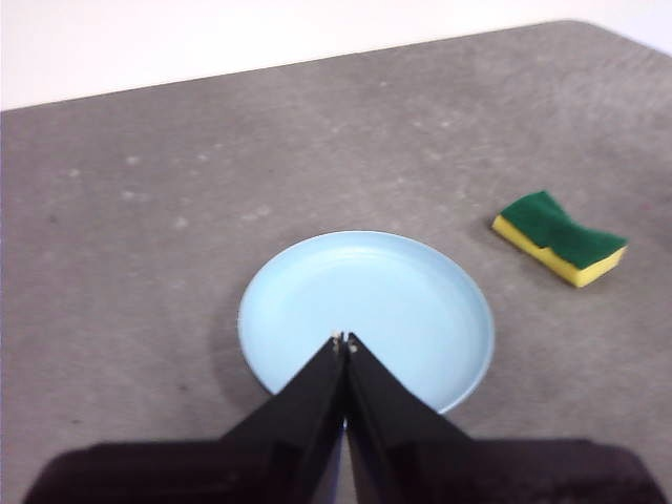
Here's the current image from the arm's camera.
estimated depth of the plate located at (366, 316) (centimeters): 41.0
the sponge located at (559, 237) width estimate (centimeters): 5.1
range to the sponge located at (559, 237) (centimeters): 45.2
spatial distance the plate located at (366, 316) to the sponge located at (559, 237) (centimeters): 20.0
